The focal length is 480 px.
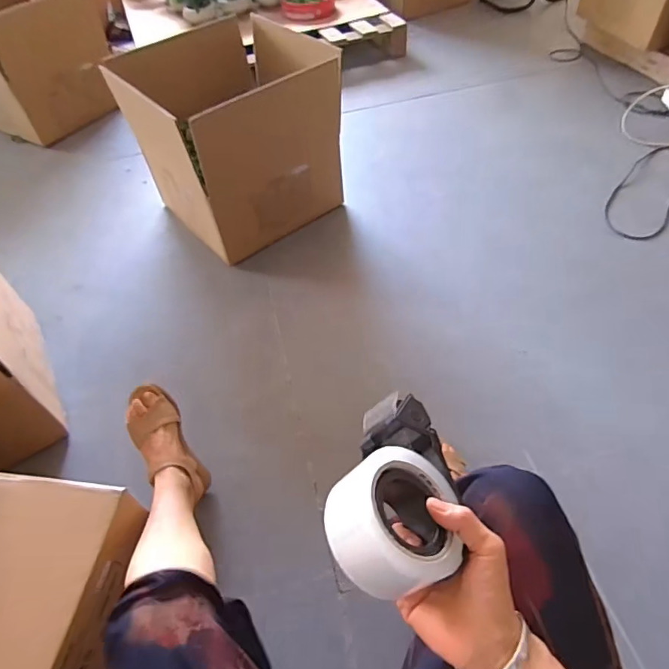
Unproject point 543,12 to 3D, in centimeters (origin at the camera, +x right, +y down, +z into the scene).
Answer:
(93.9, -144.5, 214.9)

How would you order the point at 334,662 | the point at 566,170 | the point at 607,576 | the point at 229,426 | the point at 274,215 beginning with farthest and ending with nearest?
the point at 566,170, the point at 274,215, the point at 229,426, the point at 607,576, the point at 334,662

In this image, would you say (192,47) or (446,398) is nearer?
(446,398)

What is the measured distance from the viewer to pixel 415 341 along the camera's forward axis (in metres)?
1.17

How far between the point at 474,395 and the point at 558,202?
66.5 centimetres

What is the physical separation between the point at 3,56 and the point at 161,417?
4.748 feet

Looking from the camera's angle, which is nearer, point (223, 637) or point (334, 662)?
point (223, 637)

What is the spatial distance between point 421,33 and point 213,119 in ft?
4.89

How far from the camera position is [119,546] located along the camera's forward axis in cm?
71.4

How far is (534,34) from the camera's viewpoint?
2047mm

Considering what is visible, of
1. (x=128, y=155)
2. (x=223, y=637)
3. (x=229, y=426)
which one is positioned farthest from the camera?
(x=128, y=155)

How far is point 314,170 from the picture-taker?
4.285 feet

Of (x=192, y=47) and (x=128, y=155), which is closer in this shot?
(x=192, y=47)

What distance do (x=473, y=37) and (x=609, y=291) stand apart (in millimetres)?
1512

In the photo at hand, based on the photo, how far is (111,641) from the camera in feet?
1.64

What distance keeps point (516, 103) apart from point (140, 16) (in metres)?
1.71

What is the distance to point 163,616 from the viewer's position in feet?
1.64

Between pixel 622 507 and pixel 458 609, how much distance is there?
714 millimetres

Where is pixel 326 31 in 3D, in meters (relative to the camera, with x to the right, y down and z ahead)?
(-0.032, -1.241, 1.969)

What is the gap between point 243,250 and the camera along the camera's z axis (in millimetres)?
1324

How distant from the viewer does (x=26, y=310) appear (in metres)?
1.16

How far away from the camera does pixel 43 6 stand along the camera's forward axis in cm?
163.2

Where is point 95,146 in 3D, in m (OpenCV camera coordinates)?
(-0.844, -0.667, 1.717)
